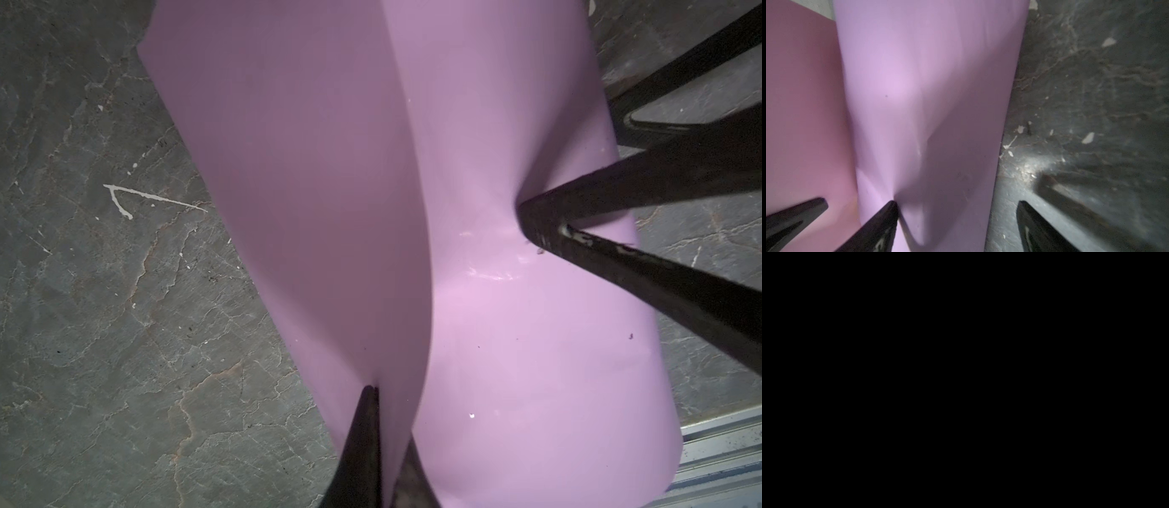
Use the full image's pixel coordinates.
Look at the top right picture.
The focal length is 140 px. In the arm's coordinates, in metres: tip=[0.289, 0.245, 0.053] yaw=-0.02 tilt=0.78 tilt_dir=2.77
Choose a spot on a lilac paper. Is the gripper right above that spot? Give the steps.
Lilac paper: pixel (919, 87)
Going straight down, the gripper lands at: (989, 179)
Offset right in the image ≈ 0.003 m
Offset up in the image ≈ 0.072 m
Image right, in the arm's axes = (cos(yaw), sin(yaw)) = (cos(-0.02), sin(-0.02)) = (1.000, -0.020)
Image up, in the arm's axes = (-sin(yaw), cos(yaw)) = (0.020, 1.000)
Move = offset right * image right + offset up * image up = 0.003 * (1.000, -0.020) + 0.072 * (0.020, 1.000) = (0.004, 0.072) m
Goal = tip + move = (0.289, 0.245) + (0.004, 0.072) = (0.293, 0.317) m
Distance to move = sqrt(0.004^2 + 0.072^2) = 0.072 m
Lined up (within 0.02 m)? 0.072 >= 0.02, so no
